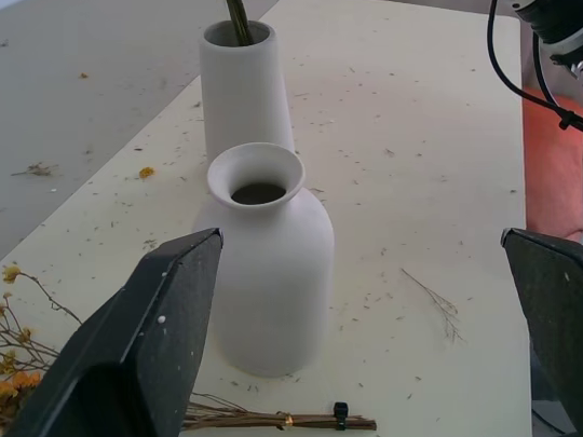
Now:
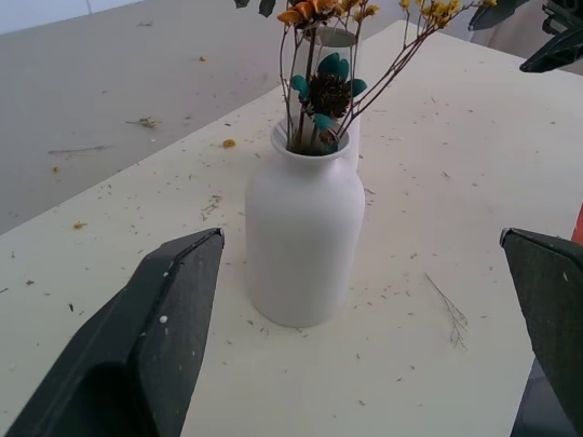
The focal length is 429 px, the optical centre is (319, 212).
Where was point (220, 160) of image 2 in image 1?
[142, 195]
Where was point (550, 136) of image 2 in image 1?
[474, 84]
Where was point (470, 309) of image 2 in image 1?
[455, 295]
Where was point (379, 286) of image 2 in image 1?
[358, 297]
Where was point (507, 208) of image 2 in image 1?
[458, 173]
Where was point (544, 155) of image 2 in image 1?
[475, 106]
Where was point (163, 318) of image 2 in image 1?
on the gripper
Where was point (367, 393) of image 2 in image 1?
[382, 424]
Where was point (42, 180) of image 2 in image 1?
out of view
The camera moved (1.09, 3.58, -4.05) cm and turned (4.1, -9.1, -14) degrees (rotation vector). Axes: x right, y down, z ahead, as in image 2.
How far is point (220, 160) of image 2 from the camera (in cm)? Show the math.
Match in image 1: (142, 195)
Lens distortion: small
Corrected for the turn = (142, 195) rotated by (-4.1, 9.1, 14) degrees = (222, 193)
Disparity in y = 193 − 160 = 33 px
Pixels from centre = 193 − 212 = -19 px
Depth = (focal length × move down − pixels from centre × move ahead) / disparity = (429 × 3.58 − (-19) × (-4.05)) / 33 = (1535.82 − 76.95) / 33 = 1458.87 / 33 = 44.2 cm
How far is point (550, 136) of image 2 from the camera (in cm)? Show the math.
Match in image 1: (474, 84)
Lens distortion: small
Corrected for the turn = (474, 84) rotated by (-4.1, 9.1, 14) degrees = (578, 160)
Disparity in x = 578 − 550 = 28 px
Pixels from centre = 578 − 319 = 259 px
Depth = (focal length × move right − pixels from centre × move ahead) / disparity = (429 × 1.09 − 259 × (-4.05)) / 28 = (467.61 − (-1048.95)) / 28 = 1516.56 / 28 = 54.2 cm
